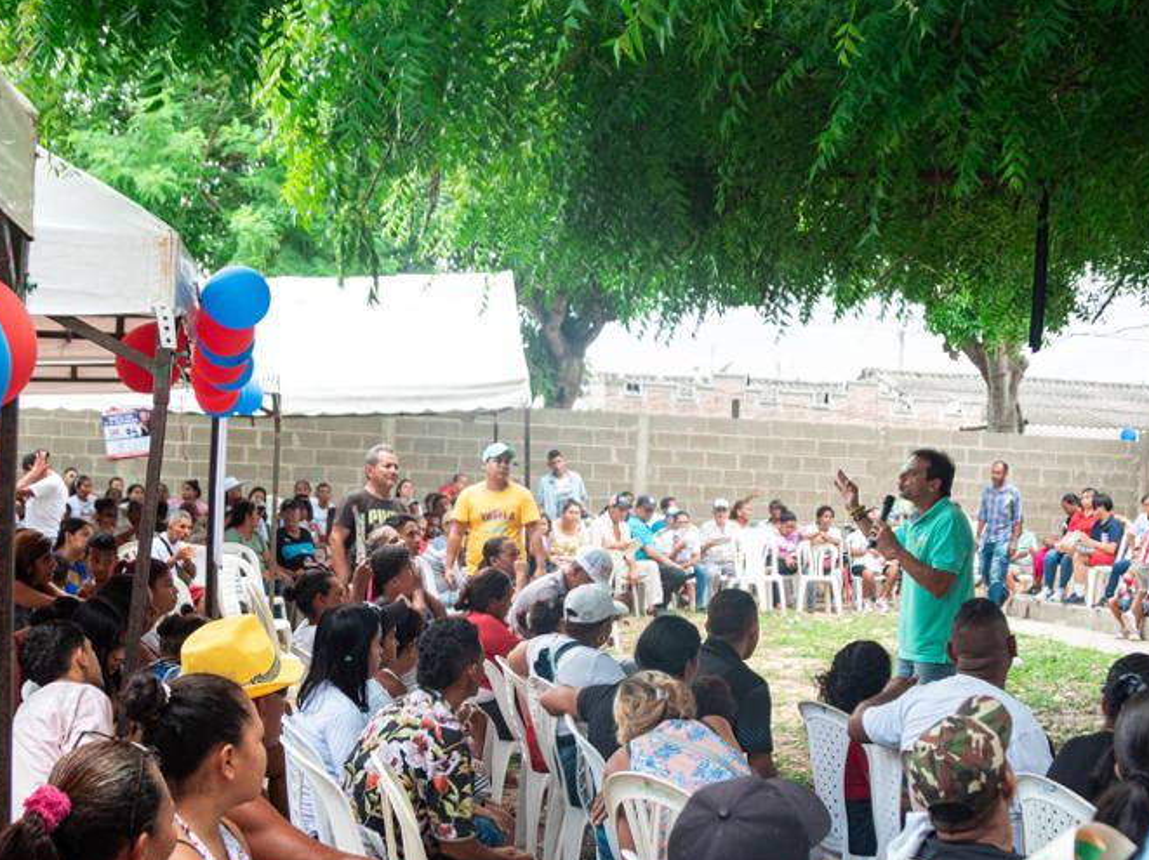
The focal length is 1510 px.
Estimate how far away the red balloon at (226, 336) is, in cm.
766.8
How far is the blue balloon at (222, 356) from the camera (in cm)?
783.2
